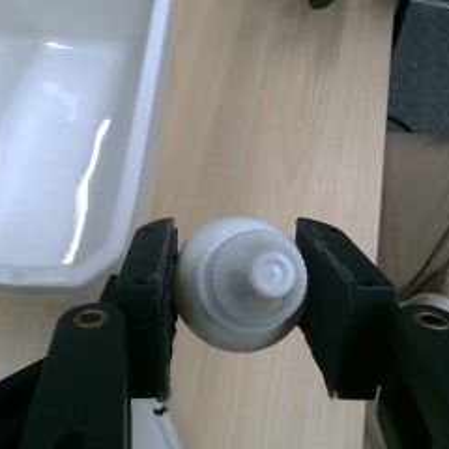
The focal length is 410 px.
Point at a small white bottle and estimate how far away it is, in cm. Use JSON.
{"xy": [240, 272], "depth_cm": 8.0}
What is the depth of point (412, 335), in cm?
6.5
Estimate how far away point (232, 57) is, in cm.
34.5
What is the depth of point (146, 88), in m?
0.17
